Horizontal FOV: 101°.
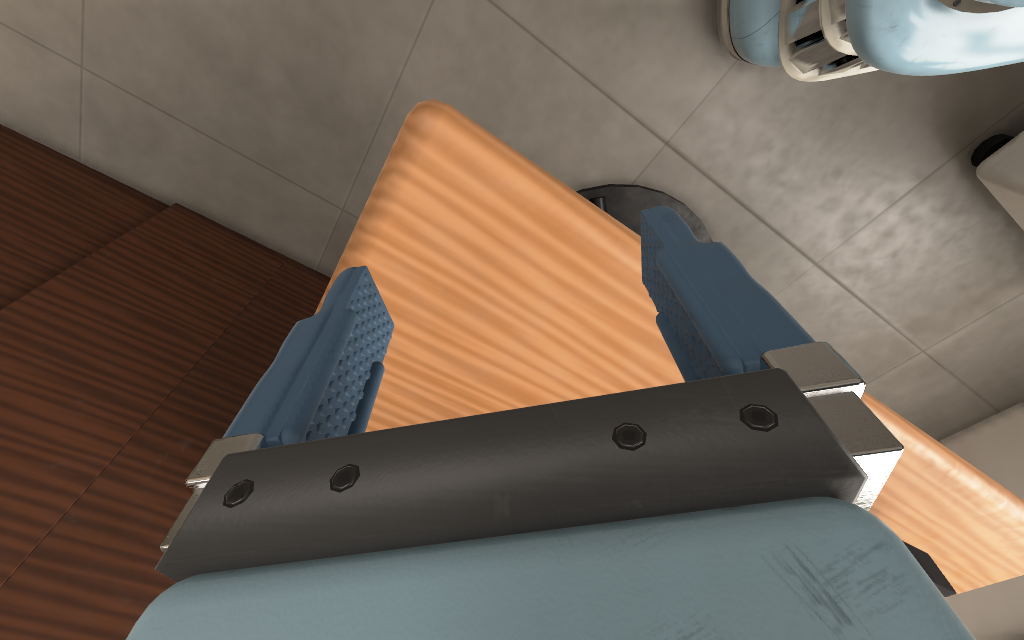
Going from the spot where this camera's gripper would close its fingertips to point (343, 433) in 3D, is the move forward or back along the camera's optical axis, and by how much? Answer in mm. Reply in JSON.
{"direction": "back", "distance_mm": 38}

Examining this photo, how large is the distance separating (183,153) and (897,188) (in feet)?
5.929

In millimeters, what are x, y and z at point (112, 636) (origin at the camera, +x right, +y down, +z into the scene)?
(-542, 430, 574)

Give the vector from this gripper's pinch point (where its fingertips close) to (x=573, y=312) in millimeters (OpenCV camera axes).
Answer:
(63, 10, 265)

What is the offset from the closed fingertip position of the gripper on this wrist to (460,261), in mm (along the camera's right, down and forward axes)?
(-45, -36, 232)

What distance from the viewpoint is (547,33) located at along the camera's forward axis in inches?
35.10

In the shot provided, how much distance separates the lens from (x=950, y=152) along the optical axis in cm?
102.5

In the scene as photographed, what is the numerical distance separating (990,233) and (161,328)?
207.3cm

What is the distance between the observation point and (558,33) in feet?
2.924

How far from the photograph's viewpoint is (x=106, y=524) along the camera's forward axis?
0.644m

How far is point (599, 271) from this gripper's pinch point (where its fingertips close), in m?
0.252

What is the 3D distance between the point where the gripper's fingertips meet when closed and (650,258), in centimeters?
4.9

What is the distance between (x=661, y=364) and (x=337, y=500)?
0.440 metres

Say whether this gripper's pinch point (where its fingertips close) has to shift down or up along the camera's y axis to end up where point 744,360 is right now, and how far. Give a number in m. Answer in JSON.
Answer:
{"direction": "down", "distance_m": 0.025}

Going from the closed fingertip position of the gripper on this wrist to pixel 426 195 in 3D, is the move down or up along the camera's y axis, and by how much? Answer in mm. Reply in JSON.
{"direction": "up", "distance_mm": 85}

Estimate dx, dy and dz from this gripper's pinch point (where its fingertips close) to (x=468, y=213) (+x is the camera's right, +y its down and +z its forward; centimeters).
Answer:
(-3.5, -7.2, 20.3)

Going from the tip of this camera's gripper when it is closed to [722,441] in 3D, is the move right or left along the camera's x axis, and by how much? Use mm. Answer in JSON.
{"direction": "right", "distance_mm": 30}

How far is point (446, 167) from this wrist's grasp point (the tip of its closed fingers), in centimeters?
21.3

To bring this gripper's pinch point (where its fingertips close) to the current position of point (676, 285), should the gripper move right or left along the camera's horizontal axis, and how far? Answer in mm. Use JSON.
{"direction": "right", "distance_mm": 43}

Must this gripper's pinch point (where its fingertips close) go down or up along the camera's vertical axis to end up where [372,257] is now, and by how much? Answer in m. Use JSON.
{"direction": "up", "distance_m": 0.039}
